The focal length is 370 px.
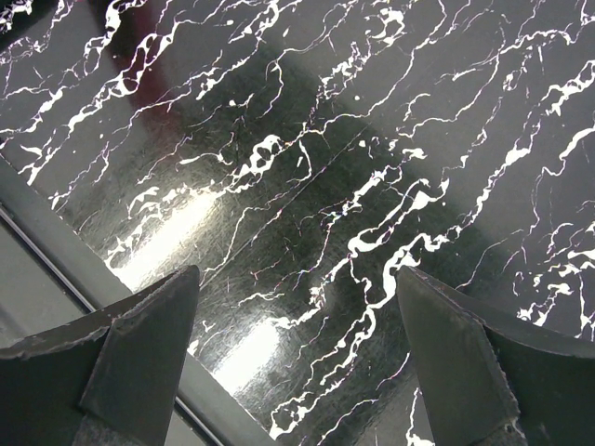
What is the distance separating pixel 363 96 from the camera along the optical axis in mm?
369

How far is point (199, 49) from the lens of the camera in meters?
0.37

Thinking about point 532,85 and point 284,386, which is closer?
point 284,386

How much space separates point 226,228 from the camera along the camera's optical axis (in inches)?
13.67

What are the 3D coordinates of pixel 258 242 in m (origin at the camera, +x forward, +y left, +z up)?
(0.346, 0.040, -0.015)

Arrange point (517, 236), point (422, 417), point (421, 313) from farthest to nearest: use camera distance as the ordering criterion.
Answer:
point (517, 236) > point (422, 417) > point (421, 313)

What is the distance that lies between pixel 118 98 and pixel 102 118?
25mm

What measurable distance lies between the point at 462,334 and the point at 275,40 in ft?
1.20

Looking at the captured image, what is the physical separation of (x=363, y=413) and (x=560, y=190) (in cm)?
29.0

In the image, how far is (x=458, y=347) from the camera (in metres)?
0.09

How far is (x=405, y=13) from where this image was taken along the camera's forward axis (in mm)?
384

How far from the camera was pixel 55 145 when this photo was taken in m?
0.36

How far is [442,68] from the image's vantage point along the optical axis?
0.38m

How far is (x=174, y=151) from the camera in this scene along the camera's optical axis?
357mm

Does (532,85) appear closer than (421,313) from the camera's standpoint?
No

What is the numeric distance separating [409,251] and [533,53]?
9.96 inches

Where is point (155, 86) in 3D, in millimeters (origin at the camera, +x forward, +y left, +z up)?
(366, 147, 142)
